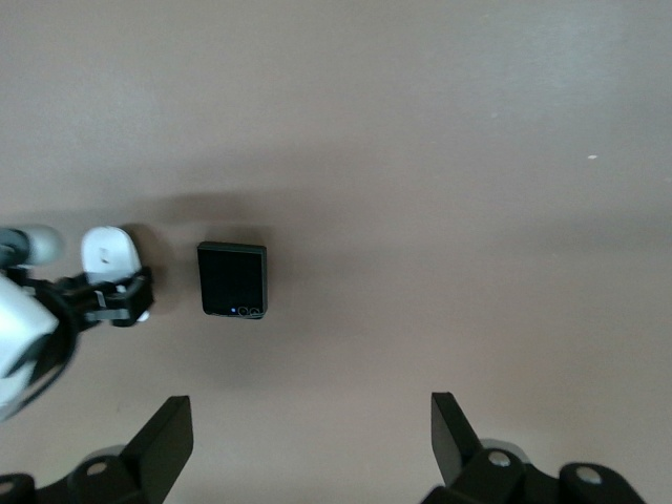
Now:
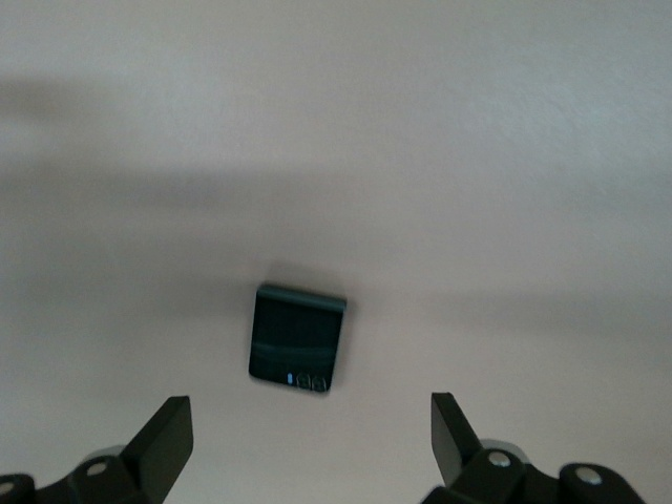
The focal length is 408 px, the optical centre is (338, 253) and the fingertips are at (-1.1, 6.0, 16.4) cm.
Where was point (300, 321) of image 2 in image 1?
[232, 265]
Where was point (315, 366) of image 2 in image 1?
[250, 300]
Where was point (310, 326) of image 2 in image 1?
[240, 267]
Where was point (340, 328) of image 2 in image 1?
[263, 267]
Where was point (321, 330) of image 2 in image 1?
[249, 270]
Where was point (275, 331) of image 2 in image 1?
[216, 274]
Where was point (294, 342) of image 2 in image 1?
[231, 282]
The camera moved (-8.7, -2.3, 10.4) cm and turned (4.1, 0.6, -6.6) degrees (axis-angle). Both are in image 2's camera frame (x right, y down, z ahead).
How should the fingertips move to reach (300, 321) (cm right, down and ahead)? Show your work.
Same point in image 1: (232, 265)
Lens distortion: small
With the camera's turn undone = (232, 265) rotated by (-4.1, -0.6, 6.6) degrees = (225, 282)
Parallax in x = 225 - 300 = -75 px
Pixels from centre = 225 - 338 = -113 px
Depth = (focal length * move right - pixels from centre * move ahead) / parallax = (408 * (-8.7) - (-113) * 10.4) / (-75) = (-3549.6 - (-1175.2)) / (-75) = -2374.4 / (-75) = 31.7 cm
Right of the camera = (x - centre x) * depth / focal length = (300 - 338) * 31.7 / 408 = -3.0 cm
Down from the camera = (y - centre y) * depth / focal length = (321 - 253) * 31.7 / 408 = 5.3 cm
From the fingertips = (right, down, depth) - fingertips = (-3.0, 5.3, 31.7) - (-1.1, 6.0, 16.4) = (-1.9, -0.7, 15.3) cm
Between the fingers? no
